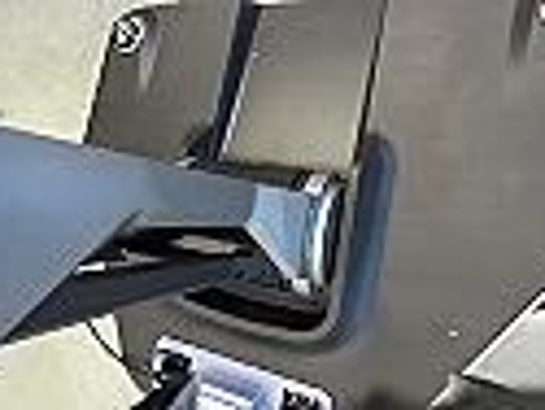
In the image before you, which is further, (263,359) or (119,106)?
(119,106)

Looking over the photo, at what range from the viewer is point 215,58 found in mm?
517

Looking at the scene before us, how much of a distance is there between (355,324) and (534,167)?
0.22m

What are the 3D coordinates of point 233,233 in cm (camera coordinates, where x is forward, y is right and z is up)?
(28.5, -2.8, -2.1)

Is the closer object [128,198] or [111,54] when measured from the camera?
[128,198]

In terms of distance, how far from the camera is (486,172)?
37.2 cm

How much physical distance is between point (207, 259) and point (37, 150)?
13.8 centimetres

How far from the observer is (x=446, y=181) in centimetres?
38.1

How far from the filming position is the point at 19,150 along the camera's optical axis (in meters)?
0.13

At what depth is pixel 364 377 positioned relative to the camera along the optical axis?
373mm

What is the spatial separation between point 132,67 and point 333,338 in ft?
1.51

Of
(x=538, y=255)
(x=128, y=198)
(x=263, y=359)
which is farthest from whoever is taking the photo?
(x=263, y=359)

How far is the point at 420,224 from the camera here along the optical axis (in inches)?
14.96

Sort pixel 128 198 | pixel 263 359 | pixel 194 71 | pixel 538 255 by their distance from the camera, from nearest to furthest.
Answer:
pixel 128 198 < pixel 538 255 < pixel 263 359 < pixel 194 71

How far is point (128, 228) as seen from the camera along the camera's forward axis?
0.18 meters

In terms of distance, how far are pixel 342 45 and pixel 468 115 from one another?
0.628 ft

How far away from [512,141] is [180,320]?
40.2 centimetres

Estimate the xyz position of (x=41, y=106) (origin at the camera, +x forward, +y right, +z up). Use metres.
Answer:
(1.020, -0.601, 0.256)

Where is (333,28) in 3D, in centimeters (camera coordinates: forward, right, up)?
(51.1, 7.9, 23.0)

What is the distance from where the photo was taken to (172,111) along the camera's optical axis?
0.53m

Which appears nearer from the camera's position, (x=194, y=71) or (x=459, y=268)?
(x=459, y=268)

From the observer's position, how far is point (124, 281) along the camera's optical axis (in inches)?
7.33

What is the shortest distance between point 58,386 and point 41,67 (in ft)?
2.71
